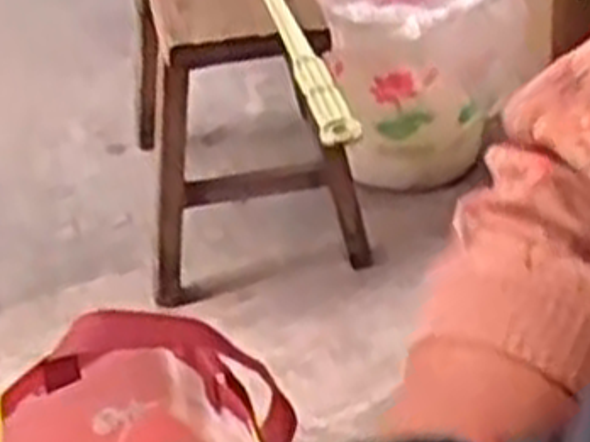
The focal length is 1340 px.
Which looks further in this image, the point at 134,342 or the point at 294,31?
the point at 294,31

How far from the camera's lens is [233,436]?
776 mm

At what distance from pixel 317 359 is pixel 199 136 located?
0.329m

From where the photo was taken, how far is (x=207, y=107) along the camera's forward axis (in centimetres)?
140.5

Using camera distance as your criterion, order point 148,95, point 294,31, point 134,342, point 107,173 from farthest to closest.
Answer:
1. point 107,173
2. point 148,95
3. point 294,31
4. point 134,342

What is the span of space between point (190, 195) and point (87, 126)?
10.90 inches

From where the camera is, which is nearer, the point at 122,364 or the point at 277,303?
the point at 122,364

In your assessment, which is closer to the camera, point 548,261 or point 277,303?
point 548,261

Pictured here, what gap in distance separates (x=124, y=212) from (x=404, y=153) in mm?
280

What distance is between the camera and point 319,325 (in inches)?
47.34

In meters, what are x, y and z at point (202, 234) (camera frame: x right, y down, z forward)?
(-0.092, 0.014, 1.356)

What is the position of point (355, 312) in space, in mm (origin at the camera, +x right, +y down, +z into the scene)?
(55, 83, 1217)

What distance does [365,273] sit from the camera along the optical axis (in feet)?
4.246

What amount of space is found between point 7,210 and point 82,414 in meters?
0.607

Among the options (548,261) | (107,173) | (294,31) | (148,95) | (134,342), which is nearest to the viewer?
(548,261)

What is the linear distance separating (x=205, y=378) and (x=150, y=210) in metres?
0.553

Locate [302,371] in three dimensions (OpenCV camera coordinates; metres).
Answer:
(0.007, 0.134, 1.190)

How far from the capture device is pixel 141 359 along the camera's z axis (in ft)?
2.678

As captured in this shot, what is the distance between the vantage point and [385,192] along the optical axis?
131.0 cm

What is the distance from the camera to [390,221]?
1.290 m

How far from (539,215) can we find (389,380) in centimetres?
82.8

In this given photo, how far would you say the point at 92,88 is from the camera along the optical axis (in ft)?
5.028

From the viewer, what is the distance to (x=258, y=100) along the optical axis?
4.794 ft
